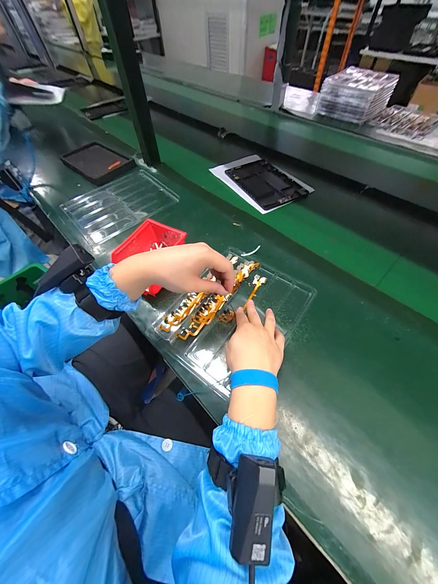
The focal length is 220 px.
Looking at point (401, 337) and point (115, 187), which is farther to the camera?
point (115, 187)

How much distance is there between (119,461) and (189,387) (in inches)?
6.31

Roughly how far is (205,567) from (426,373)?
1.307ft

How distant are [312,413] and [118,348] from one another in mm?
454

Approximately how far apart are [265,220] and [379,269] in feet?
0.957

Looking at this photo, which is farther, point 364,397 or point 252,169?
point 252,169

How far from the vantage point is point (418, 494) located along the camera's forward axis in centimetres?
27.7

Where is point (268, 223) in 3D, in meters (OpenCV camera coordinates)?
(0.132, -0.185, 0.590)

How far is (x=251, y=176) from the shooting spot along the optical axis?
2.313 ft

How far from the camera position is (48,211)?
2.174 ft

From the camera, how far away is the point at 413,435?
12.26 inches

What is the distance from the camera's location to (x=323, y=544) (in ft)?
0.859

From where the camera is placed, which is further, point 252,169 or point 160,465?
point 252,169

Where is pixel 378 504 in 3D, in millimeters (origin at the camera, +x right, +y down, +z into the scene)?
(197, 262, 272)

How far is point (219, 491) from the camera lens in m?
0.224

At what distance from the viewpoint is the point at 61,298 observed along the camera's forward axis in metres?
0.293

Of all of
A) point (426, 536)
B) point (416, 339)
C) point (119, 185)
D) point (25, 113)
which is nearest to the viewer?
point (426, 536)

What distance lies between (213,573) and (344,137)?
1.256 metres

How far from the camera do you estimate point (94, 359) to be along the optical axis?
1.736 feet

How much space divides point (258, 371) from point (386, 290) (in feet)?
1.228

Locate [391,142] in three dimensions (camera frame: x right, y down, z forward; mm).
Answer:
(676, -587, 862)

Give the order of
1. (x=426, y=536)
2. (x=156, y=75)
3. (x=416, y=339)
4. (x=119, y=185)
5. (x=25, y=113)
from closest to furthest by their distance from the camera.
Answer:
1. (x=426, y=536)
2. (x=416, y=339)
3. (x=119, y=185)
4. (x=25, y=113)
5. (x=156, y=75)

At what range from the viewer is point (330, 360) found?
1.233 ft
